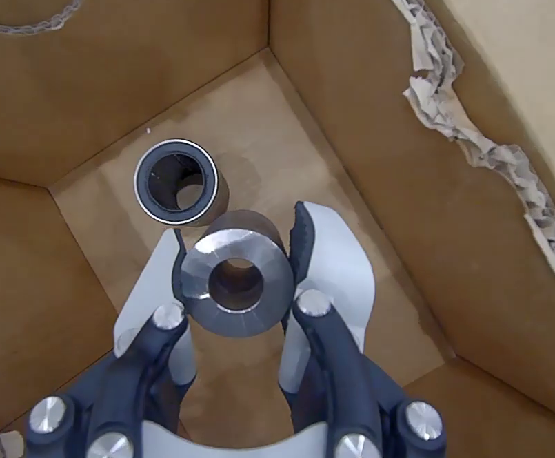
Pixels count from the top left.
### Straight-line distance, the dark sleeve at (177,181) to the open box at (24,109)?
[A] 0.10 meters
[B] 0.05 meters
A

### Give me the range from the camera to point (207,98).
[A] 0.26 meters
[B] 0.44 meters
A

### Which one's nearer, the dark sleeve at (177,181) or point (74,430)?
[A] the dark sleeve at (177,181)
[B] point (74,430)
B

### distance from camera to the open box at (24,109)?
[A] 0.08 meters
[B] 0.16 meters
B

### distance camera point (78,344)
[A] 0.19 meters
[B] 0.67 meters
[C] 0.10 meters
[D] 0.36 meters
A

